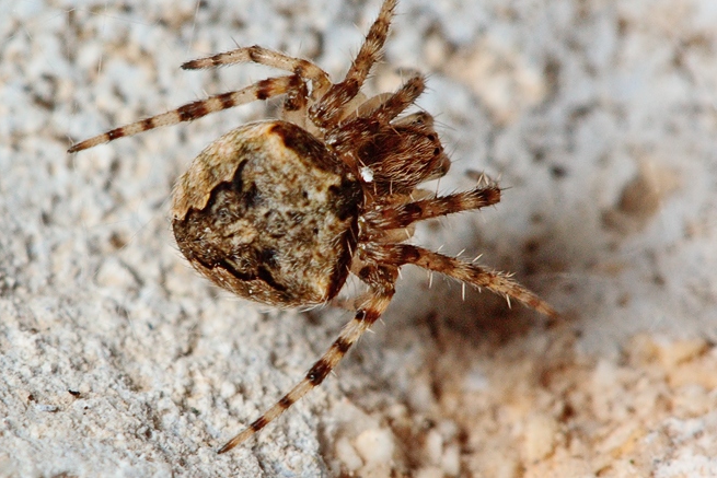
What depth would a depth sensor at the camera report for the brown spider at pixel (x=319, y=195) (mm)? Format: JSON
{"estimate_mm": 37}
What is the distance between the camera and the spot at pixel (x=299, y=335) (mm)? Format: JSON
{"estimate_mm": 40}
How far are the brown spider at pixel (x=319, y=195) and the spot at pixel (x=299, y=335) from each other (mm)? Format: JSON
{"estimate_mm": 6}
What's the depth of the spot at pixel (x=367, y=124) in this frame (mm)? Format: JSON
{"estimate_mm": 41}
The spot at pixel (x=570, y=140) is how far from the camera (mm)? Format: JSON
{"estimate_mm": 47}
